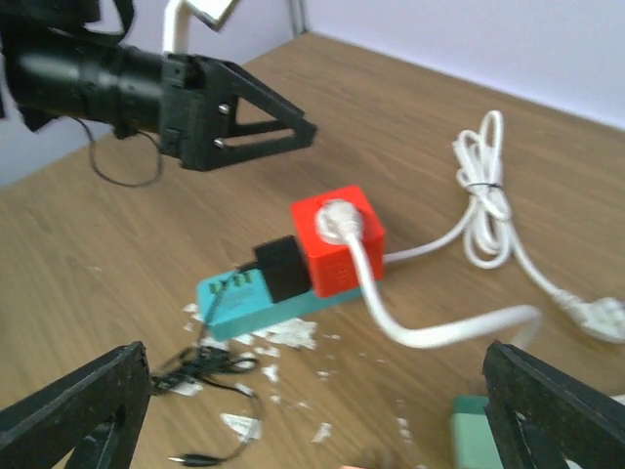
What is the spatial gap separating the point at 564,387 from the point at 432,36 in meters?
0.640

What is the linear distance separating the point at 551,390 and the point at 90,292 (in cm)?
42.4

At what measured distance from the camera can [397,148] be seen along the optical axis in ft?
1.586

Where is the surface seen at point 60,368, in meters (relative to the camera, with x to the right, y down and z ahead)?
(-0.227, 0.119, 0.338)

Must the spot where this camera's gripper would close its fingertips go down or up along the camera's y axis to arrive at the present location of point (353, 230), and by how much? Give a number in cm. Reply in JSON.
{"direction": "up", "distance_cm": 3.7}

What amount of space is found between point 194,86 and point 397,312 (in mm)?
239

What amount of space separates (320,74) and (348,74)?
0.046 meters

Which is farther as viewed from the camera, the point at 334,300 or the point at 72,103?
the point at 334,300

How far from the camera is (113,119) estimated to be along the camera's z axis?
0.261m

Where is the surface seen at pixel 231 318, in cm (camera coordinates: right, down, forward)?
(-6.8, 6.8, 31.5)

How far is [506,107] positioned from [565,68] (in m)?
0.080

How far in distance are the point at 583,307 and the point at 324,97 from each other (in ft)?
1.450

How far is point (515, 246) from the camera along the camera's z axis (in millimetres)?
355

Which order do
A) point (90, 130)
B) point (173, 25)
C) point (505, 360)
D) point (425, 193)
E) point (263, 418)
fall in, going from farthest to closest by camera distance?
point (90, 130)
point (425, 193)
point (263, 418)
point (173, 25)
point (505, 360)

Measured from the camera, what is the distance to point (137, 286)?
389 mm

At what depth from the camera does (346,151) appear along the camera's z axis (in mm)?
492

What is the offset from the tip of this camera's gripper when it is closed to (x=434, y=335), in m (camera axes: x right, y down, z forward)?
(0.048, 0.007, 0.059)

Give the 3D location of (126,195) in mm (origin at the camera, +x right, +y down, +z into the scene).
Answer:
(-241, -52, 488)

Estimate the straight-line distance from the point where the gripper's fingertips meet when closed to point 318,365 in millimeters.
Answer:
228

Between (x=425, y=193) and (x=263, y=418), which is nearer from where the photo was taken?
(x=263, y=418)

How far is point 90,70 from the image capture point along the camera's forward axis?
0.242 m

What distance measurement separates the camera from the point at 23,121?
263 mm

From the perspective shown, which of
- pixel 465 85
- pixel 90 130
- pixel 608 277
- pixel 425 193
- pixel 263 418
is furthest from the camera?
pixel 90 130

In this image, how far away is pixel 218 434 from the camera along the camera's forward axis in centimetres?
28.6

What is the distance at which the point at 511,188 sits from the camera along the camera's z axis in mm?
415

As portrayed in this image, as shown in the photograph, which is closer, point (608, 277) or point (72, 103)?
point (72, 103)

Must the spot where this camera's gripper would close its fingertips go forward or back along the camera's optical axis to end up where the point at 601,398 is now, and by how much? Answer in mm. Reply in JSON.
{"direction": "back", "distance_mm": 30}
